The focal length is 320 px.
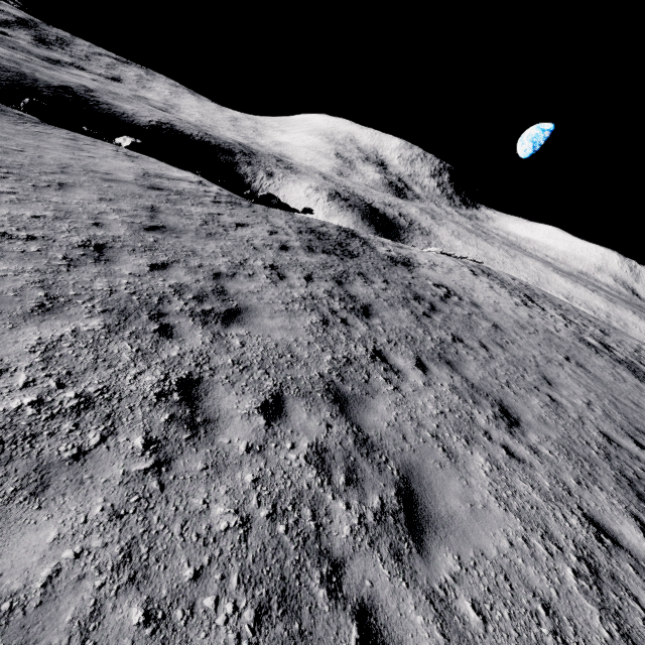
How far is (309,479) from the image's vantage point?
3.34 m

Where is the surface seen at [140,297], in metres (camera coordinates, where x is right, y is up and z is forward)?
(-2.92, 0.40, 5.17)

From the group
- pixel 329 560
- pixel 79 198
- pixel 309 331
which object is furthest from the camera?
pixel 79 198

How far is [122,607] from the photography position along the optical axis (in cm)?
195

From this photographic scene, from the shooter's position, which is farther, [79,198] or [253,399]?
[79,198]

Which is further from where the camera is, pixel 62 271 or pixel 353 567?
pixel 62 271

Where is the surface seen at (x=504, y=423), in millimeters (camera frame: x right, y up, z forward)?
(3506, -1952, 6215)

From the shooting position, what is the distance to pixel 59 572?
6.45ft

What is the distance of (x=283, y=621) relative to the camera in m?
2.20

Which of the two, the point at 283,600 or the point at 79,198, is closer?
the point at 283,600

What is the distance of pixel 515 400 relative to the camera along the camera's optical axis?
741 centimetres

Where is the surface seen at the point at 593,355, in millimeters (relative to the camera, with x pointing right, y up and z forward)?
(12527, -1516, 14930)

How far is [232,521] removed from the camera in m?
2.65

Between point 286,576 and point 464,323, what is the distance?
420 inches

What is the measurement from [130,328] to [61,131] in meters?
15.7

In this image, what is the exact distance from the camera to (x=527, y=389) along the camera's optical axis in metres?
8.30

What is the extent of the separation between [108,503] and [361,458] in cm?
259

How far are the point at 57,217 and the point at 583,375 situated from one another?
15855mm

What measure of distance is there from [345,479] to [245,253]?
7.25 m

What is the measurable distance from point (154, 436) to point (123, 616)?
4.49 ft

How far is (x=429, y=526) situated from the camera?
3412mm

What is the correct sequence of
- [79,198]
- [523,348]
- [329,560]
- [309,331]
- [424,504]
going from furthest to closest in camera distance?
[523,348]
[79,198]
[309,331]
[424,504]
[329,560]

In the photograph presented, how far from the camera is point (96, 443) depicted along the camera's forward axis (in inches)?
109
